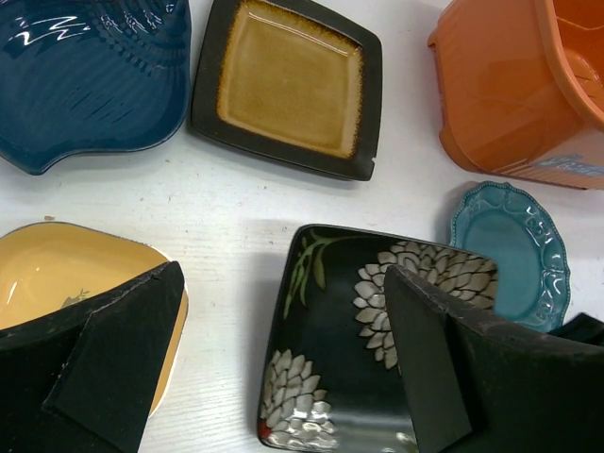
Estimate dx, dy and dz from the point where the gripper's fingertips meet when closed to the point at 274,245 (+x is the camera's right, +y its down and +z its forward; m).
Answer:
(-0.015, -0.002, 0.209)

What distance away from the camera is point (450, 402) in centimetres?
8.6

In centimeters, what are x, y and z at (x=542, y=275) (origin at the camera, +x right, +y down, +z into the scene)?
(32.1, 5.8, 47.6)

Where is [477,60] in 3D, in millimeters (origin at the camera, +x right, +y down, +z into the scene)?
(203, -188, 408)

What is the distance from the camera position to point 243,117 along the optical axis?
366mm

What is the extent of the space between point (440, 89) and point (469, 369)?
49.6 cm

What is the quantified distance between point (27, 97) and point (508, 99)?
1.418 feet

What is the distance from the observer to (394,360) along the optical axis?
0.318 m

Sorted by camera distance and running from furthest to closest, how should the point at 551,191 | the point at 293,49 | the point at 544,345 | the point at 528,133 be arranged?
1. the point at 551,191
2. the point at 293,49
3. the point at 528,133
4. the point at 544,345

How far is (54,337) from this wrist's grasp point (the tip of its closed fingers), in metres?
0.086

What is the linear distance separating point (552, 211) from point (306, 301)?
434 millimetres

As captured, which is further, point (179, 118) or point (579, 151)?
point (579, 151)

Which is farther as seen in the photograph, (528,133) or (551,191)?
(551,191)

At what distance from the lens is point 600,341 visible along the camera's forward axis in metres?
0.274

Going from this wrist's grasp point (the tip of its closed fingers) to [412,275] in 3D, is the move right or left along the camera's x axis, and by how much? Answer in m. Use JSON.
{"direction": "right", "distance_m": 0.046}

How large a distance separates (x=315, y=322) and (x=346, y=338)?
1.22 inches

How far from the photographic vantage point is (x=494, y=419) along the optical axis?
0.068m

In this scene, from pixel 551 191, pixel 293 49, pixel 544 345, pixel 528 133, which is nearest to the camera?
pixel 544 345

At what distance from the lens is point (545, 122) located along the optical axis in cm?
34.1

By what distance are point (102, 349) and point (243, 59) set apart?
1.164 ft

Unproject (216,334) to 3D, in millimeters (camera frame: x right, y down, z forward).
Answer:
(-68, 91, 322)

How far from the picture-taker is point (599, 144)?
14.31 inches

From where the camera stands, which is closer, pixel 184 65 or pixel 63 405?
pixel 63 405

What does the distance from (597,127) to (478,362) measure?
36.3cm

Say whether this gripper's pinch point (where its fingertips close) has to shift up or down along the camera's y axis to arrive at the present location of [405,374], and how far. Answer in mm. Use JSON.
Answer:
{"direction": "down", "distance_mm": 31}

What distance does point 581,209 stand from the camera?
0.556m

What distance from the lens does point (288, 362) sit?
30.1cm
